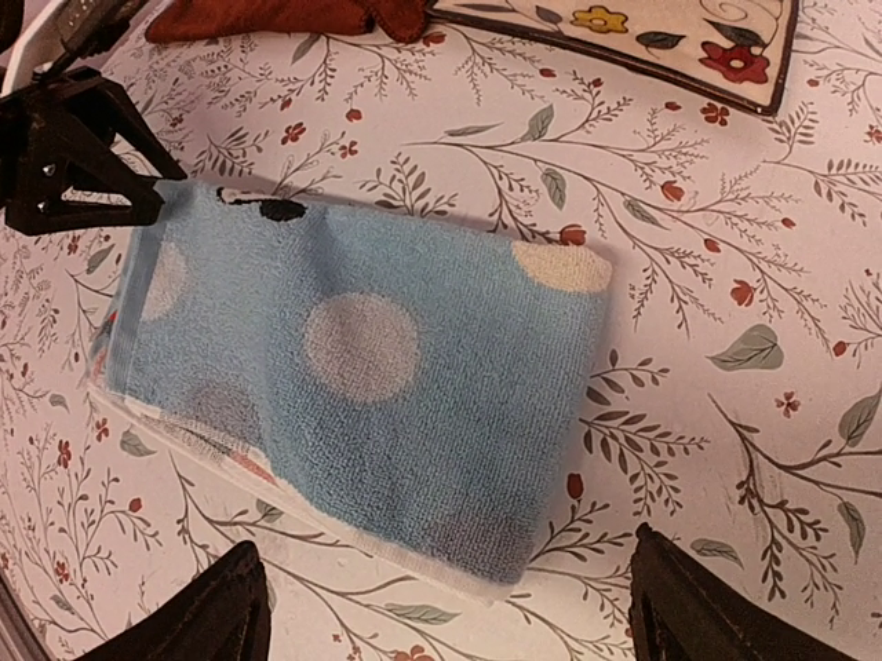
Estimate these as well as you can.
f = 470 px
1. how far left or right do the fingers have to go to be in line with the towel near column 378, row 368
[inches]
left by 1.0 in
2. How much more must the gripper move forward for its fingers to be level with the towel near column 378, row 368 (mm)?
86 mm
